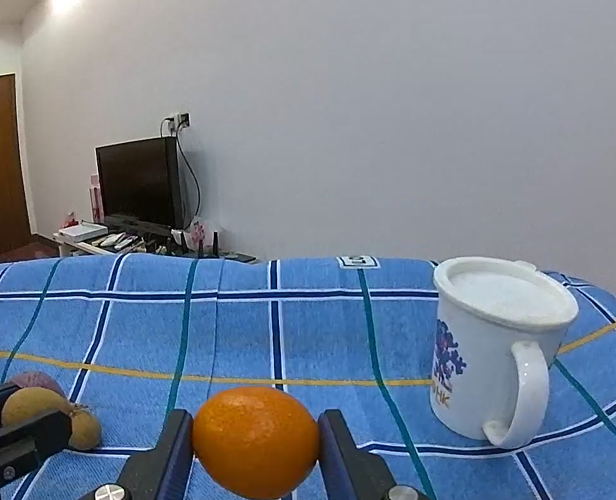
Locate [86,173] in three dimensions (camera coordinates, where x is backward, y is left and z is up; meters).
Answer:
(-2.498, 1.582, 0.622)

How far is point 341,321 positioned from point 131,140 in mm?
2145

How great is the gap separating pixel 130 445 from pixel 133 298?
150mm

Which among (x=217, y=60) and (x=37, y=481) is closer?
(x=37, y=481)

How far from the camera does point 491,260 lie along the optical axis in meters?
0.26

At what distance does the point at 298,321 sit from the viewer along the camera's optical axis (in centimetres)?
31.0

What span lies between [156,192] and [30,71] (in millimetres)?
2880

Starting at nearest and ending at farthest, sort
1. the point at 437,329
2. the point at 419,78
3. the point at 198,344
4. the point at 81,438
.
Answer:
the point at 81,438
the point at 437,329
the point at 198,344
the point at 419,78

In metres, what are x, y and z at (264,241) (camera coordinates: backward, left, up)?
(-1.601, 0.176, 0.037)

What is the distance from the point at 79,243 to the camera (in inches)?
75.62

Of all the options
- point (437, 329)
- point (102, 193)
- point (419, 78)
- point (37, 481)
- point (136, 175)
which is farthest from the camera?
point (102, 193)

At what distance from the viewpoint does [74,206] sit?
2.76 meters

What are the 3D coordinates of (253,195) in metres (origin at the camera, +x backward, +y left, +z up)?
(-1.586, 0.216, 0.227)

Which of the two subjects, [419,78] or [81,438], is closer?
[81,438]

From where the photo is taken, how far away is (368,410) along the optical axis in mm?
241

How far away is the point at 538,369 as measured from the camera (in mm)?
170

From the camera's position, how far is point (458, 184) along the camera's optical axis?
3.607ft

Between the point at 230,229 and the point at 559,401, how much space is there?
158.0cm

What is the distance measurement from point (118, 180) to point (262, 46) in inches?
43.76

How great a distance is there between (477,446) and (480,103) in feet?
3.41

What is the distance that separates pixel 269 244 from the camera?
1.59 m

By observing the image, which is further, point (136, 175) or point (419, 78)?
point (136, 175)

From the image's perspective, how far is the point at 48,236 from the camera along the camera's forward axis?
3.33 meters
